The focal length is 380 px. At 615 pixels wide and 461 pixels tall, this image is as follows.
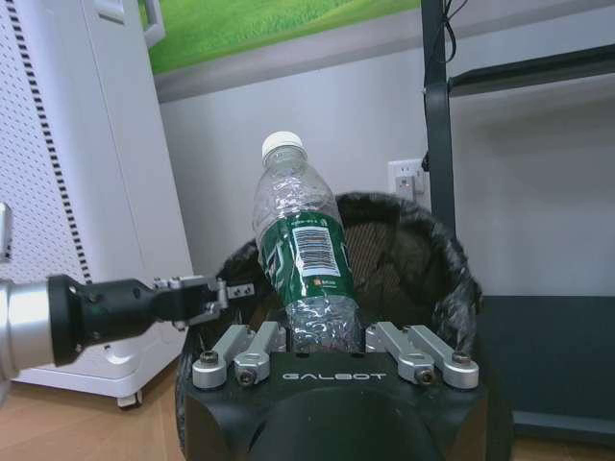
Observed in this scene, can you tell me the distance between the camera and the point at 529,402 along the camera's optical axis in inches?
22.56

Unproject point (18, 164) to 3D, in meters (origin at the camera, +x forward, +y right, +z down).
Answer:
(0.690, -0.526, -0.129)

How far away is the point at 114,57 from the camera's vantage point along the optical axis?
0.761 m

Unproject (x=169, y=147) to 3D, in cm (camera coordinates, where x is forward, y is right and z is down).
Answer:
(119.1, -42.3, -27.6)

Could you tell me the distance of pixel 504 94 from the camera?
0.836 meters

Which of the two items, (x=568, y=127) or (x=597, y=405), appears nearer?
(x=597, y=405)

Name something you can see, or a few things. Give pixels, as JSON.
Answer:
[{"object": "bin", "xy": [423, 254]}, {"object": "bottle", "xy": [302, 244]}]

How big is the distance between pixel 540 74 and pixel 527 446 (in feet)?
1.973

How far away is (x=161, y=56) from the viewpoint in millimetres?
1115

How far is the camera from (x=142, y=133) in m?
0.826

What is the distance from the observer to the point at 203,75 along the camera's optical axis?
1085mm

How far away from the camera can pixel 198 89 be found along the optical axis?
1104 millimetres

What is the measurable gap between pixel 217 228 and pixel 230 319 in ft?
2.835

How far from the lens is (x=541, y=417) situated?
1.790 feet

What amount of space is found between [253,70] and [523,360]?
934 millimetres

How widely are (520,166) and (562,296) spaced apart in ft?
1.104

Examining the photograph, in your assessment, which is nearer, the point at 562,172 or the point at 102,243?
the point at 102,243

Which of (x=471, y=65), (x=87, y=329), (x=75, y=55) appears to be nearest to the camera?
(x=87, y=329)
